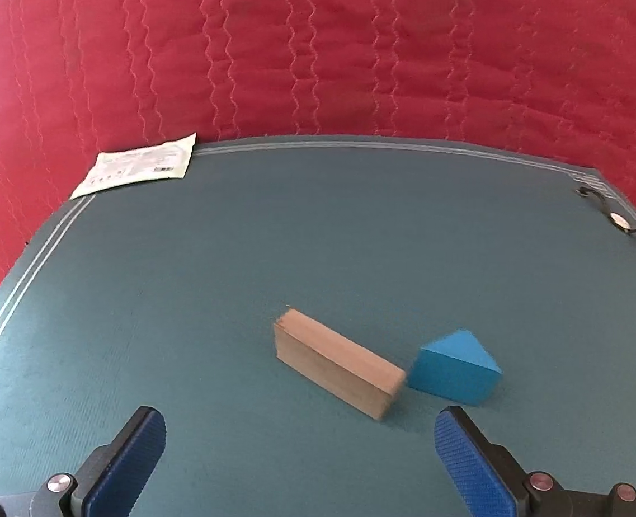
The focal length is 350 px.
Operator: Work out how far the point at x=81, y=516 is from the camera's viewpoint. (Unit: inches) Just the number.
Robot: 1.8
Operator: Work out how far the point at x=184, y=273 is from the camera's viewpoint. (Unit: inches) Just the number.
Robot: 8.6
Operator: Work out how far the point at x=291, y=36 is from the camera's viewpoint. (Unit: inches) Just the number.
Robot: 13.9
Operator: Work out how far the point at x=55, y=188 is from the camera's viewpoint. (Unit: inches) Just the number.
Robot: 16.2
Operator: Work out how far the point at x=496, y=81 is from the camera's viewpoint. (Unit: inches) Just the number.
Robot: 15.0
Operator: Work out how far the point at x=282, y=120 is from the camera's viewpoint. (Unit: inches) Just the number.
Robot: 16.2
